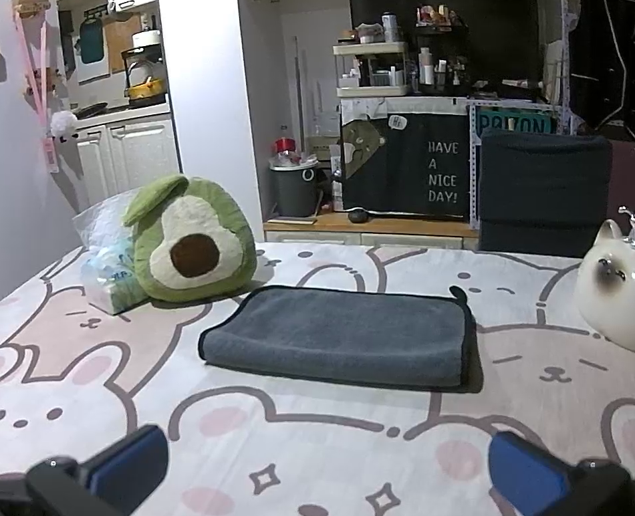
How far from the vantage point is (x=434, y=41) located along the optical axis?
214.3cm

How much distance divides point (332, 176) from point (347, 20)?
2.832ft

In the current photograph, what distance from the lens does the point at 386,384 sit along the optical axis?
49.8 centimetres

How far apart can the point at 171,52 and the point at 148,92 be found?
289 millimetres

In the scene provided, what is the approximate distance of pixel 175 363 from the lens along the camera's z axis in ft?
1.865

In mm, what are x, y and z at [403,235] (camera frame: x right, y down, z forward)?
(404, -109, 2332)

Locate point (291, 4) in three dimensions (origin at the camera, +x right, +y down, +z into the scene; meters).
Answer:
(-0.146, -1.403, 2.488)

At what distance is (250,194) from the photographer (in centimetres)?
251.6

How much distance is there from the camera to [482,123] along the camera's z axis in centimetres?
208.2

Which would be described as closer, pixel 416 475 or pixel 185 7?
pixel 416 475

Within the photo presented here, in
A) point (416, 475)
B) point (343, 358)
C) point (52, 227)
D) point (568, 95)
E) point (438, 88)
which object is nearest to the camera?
point (416, 475)

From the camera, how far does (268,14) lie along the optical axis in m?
2.405

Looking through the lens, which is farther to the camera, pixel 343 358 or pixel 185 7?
pixel 185 7

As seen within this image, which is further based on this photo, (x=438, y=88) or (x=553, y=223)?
(x=438, y=88)

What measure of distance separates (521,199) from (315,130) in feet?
5.447

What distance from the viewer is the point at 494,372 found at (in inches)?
19.59

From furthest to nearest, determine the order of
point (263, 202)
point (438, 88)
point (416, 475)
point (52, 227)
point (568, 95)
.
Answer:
1. point (263, 202)
2. point (438, 88)
3. point (568, 95)
4. point (52, 227)
5. point (416, 475)

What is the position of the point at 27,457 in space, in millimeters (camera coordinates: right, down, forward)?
(-306, 197, 423)

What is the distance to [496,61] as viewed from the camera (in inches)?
89.96

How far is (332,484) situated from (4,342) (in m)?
0.566

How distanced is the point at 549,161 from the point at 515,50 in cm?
132.9

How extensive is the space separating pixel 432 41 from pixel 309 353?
2.047 m

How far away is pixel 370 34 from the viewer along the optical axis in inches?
85.67
